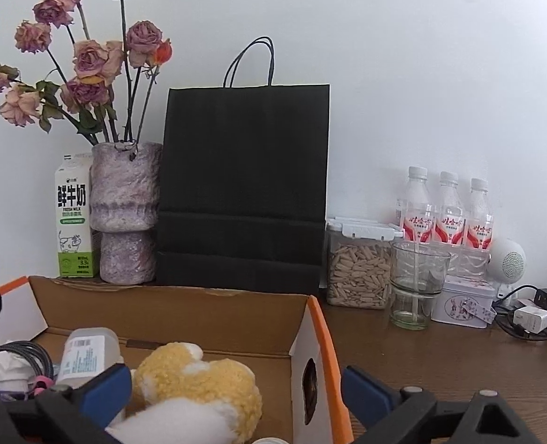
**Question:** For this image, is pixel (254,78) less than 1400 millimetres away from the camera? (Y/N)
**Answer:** Y

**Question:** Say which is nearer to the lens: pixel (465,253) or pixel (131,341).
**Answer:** pixel (131,341)

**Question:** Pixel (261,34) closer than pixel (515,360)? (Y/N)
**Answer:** N

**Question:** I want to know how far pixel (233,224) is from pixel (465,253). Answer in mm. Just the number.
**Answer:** 392

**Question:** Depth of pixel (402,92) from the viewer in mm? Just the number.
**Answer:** 568

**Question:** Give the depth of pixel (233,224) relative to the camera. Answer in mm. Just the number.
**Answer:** 513

